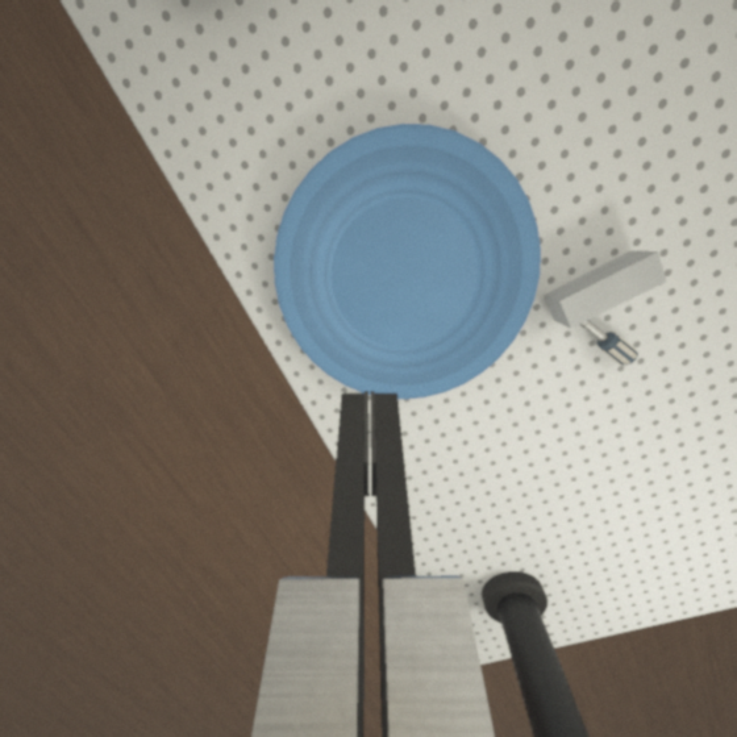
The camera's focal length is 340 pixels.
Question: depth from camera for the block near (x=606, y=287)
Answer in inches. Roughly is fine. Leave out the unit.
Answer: 13

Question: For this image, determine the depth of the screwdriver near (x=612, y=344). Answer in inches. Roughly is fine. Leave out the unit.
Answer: 14

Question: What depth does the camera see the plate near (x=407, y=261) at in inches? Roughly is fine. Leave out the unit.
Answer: 14

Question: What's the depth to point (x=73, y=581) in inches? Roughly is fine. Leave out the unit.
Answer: 65

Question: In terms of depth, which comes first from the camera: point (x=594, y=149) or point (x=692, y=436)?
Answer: point (x=594, y=149)

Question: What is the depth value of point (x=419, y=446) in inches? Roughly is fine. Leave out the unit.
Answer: 17

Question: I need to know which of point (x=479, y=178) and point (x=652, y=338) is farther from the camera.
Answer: point (x=652, y=338)

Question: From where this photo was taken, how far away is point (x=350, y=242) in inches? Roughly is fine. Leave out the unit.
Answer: 14

